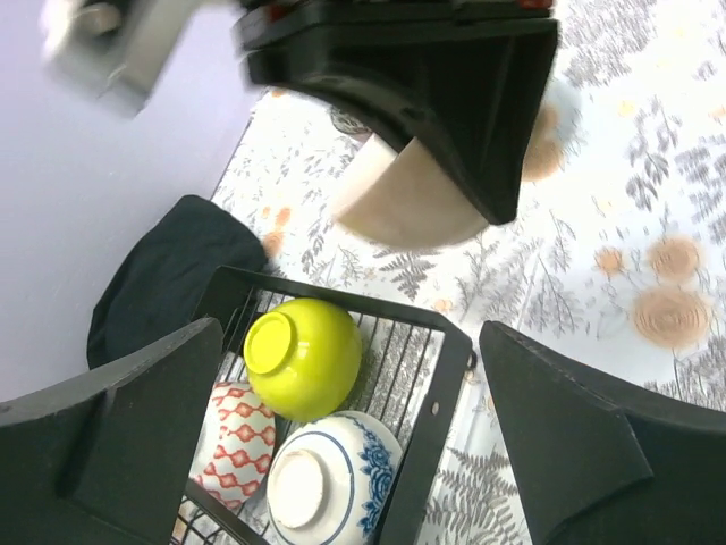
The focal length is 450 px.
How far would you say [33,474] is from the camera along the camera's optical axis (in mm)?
65

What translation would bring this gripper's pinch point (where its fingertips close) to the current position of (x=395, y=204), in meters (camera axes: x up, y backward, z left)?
(0.050, -0.050, -0.020)

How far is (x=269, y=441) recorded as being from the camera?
390 mm

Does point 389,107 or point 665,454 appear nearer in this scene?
point 665,454

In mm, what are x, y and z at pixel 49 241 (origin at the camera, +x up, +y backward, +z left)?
(45, -563, 390)

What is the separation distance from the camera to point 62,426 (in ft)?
0.234

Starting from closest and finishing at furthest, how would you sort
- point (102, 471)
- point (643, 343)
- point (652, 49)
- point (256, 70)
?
point (102, 471), point (256, 70), point (643, 343), point (652, 49)

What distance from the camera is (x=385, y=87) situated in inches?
5.27

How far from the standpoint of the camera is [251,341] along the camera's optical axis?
14.86 inches

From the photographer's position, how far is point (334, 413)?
1.134ft

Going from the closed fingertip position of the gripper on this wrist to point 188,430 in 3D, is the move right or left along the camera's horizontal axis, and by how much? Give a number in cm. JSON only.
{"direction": "left", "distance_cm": 4.5}

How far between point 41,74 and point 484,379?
23.65 inches

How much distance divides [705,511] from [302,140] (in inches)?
23.44

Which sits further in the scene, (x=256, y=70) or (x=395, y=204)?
(x=395, y=204)

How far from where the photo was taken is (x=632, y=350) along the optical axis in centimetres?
29.1

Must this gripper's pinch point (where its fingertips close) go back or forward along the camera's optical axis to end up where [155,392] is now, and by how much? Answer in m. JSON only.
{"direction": "back", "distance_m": 0.046}

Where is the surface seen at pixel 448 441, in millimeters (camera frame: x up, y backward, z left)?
(-124, -336, -72)

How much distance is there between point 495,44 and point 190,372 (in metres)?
0.145

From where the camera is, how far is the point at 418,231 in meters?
0.214

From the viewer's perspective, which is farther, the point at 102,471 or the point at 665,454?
the point at 102,471

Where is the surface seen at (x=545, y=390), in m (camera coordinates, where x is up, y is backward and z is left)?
(-0.026, -0.101, -0.043)

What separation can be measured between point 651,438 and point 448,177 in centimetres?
14.2

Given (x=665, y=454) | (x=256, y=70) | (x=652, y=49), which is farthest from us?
(x=652, y=49)

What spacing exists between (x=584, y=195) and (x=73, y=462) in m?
0.372

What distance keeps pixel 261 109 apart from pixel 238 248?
0.942ft

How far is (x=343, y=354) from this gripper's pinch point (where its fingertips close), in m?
0.217

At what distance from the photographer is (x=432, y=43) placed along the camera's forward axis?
0.450 feet
